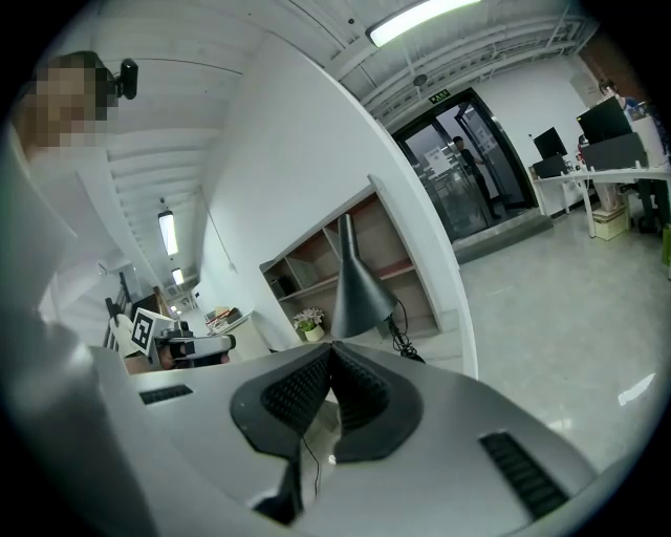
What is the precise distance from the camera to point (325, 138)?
609 millimetres

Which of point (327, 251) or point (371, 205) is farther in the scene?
point (327, 251)

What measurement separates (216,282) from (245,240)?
1842 mm

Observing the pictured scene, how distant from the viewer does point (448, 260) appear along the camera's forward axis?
568 mm

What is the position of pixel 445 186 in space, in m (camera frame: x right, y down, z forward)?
(1.979, -1.461, 2.335)

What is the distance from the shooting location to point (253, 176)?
0.981m

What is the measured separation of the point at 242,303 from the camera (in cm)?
200.7

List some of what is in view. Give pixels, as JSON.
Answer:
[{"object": "lamp", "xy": [359, 286]}]

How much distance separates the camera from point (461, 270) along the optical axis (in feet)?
7.131

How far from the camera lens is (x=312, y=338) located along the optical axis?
95.2 cm

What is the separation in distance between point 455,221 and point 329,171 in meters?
2.910

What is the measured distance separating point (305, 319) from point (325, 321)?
143 millimetres

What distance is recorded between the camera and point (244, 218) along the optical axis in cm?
122.5

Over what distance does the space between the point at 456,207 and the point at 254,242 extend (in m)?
3.213

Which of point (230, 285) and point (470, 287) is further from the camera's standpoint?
point (230, 285)

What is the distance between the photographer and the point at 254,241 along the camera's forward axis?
4.116ft

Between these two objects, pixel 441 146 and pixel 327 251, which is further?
pixel 441 146

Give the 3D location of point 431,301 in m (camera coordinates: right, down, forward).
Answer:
(0.324, 0.117, 0.480)
